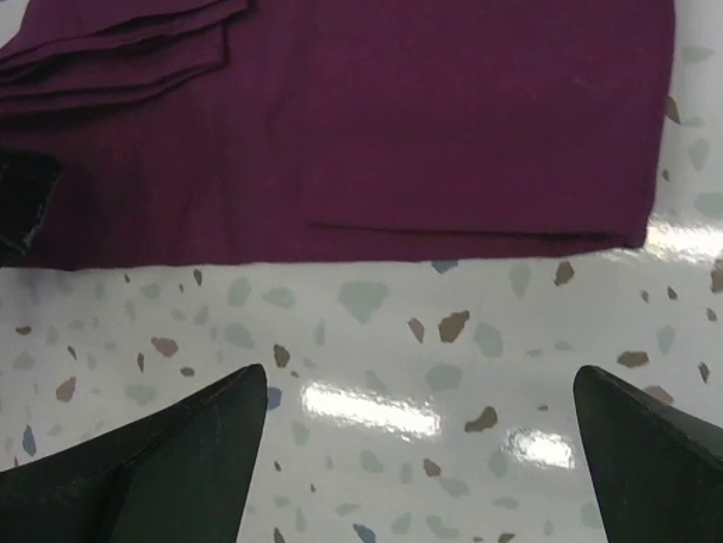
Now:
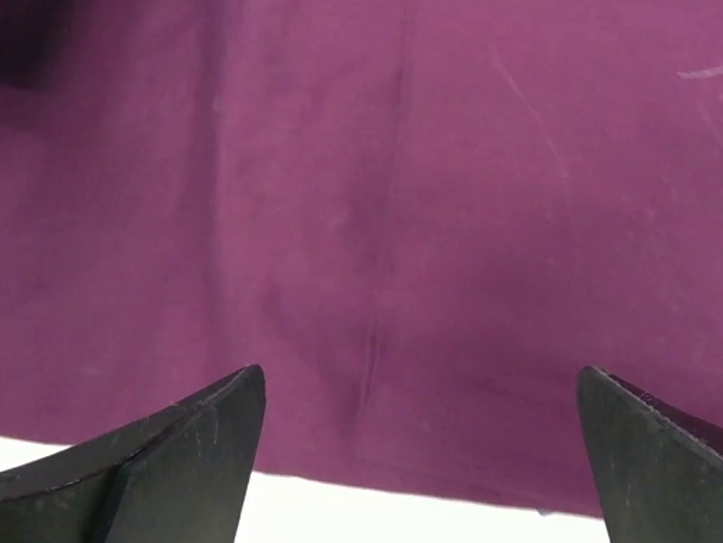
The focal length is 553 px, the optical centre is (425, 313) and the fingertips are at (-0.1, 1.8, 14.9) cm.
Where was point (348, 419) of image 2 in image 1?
[294, 196]
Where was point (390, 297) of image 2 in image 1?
[316, 95]
